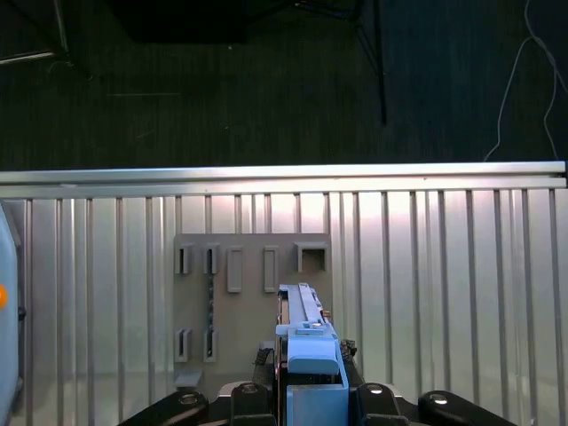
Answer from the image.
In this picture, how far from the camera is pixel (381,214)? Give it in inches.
18.8

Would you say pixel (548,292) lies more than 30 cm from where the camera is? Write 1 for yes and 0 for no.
1

